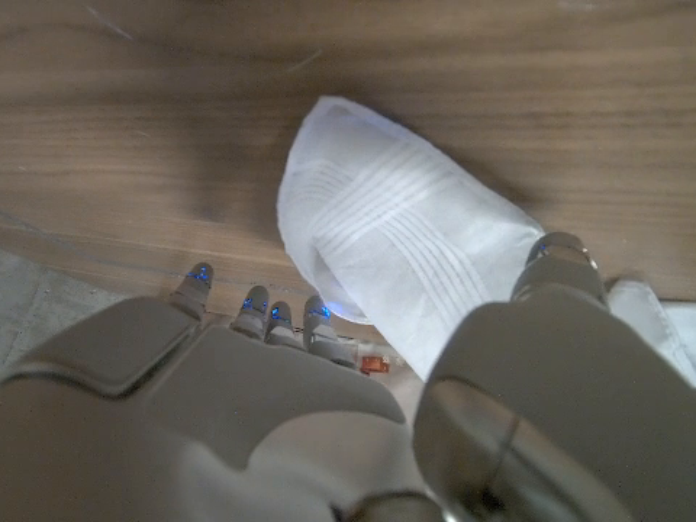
**Question:** Depth check: is pixel (128, 118) in front of pixel (222, 90) from the camera's point of view?
**Answer:** no

**Question:** Okay, pixel (292, 65) versus pixel (183, 121): which one's closer to the camera?
**Answer:** pixel (292, 65)

**Question:** I'm trying to tell which is farther from the camera, pixel (527, 118) or pixel (93, 261).
**Answer:** pixel (93, 261)

